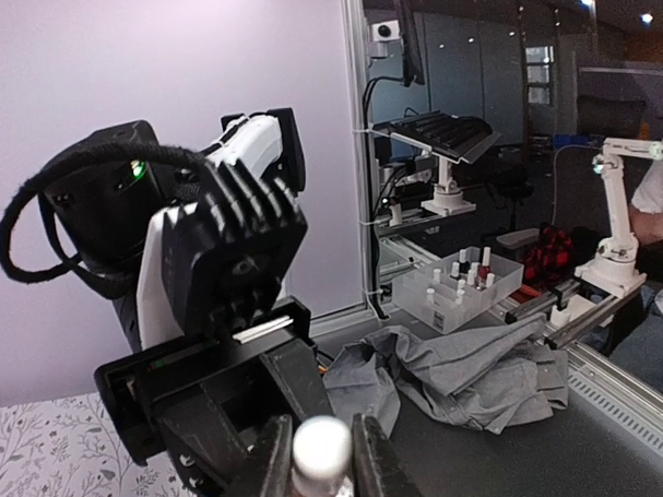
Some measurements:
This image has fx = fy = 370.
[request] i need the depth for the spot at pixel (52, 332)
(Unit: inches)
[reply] 22.8
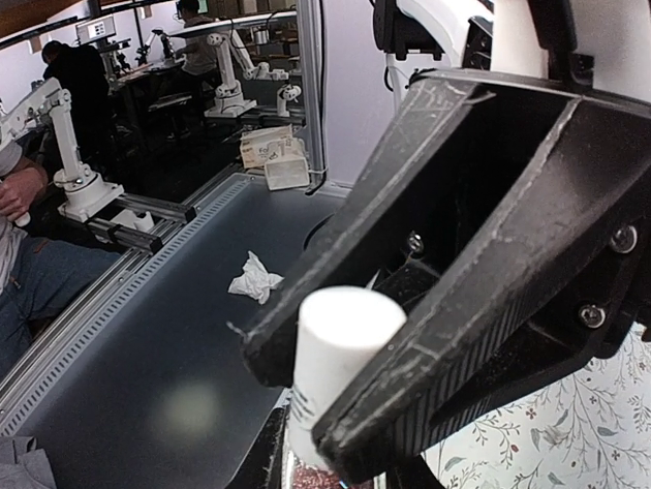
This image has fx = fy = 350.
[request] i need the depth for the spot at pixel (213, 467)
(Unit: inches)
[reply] 13.2
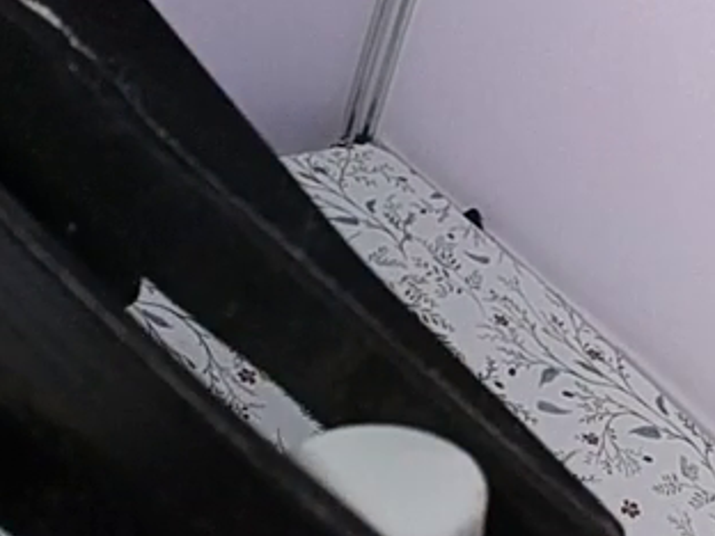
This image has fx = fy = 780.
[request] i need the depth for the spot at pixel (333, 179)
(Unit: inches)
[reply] 31.6
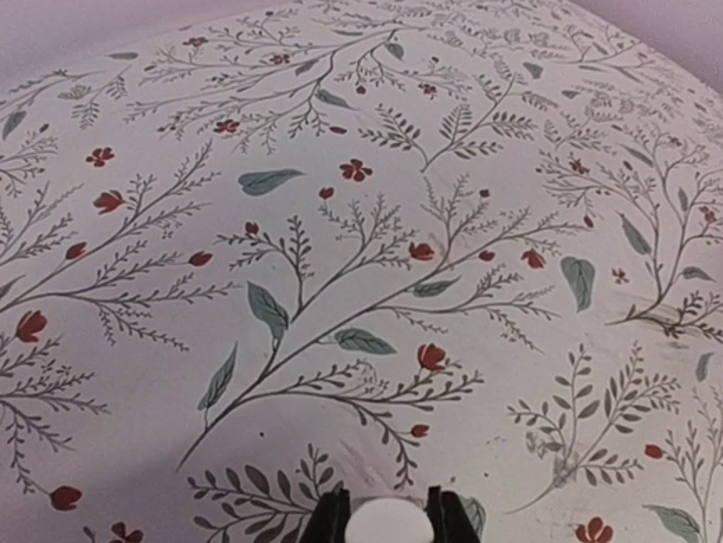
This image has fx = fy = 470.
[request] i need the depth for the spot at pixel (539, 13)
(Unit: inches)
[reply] 18.3
